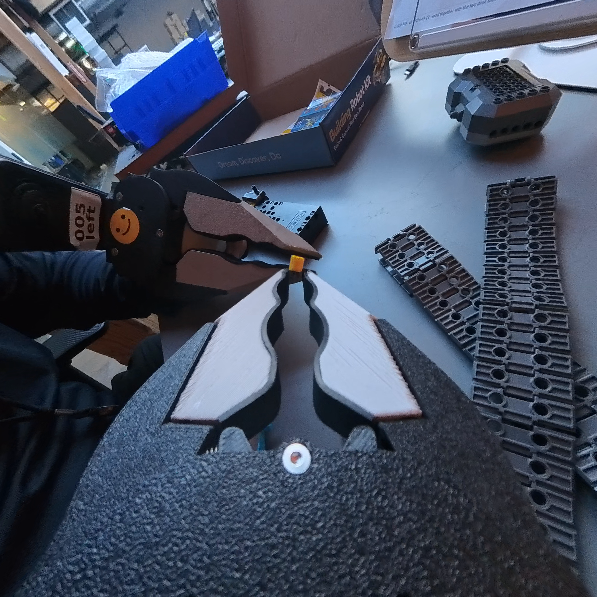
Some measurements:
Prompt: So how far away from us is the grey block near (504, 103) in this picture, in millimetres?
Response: Seen from the camera, the grey block near (504, 103) lies at a depth of 204 mm.

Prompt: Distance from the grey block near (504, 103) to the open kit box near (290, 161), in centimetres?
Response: Taking depth into account, the open kit box near (290, 161) and the grey block near (504, 103) are 25.1 cm apart.

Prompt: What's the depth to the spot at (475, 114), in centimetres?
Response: From the lens, the spot at (475, 114) is about 21.6 cm away.

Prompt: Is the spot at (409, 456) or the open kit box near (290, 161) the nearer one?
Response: Of the spot at (409, 456) and the open kit box near (290, 161), nearest the camera position is the spot at (409, 456).

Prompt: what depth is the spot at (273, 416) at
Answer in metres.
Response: The estimated depth of the spot at (273, 416) from the camera is 0.074 m.

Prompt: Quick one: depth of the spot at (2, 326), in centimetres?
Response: The estimated depth of the spot at (2, 326) from the camera is 28.1 cm.

